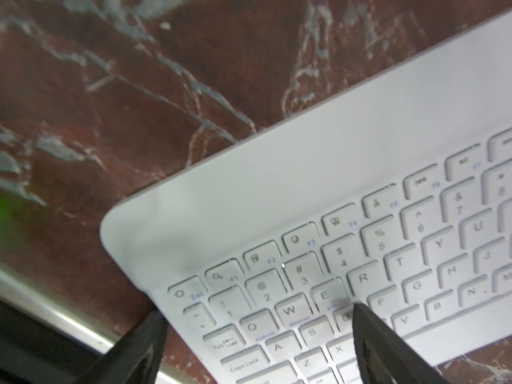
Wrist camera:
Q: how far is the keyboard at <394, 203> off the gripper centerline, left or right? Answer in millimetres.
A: right 51
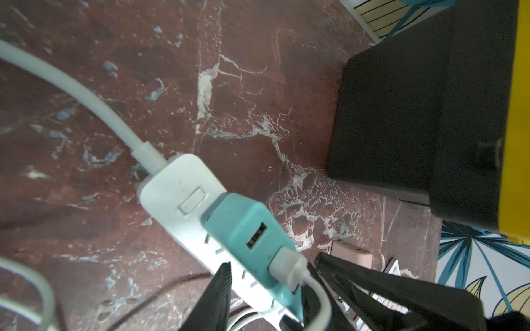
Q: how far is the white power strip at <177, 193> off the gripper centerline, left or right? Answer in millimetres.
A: left 52
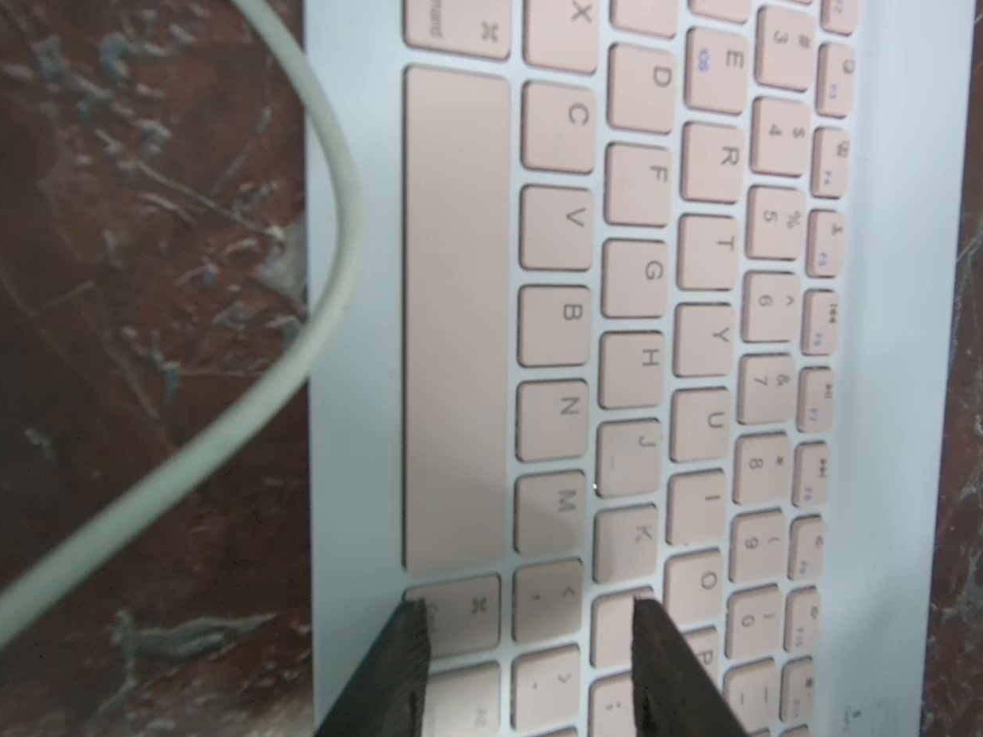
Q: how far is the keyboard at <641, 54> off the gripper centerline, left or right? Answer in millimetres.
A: right 22
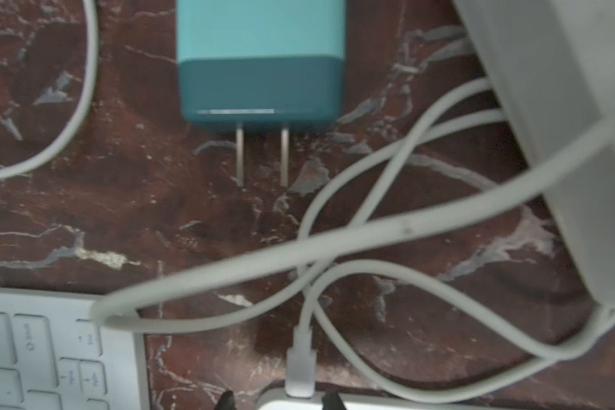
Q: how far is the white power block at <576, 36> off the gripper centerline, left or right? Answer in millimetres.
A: right 61
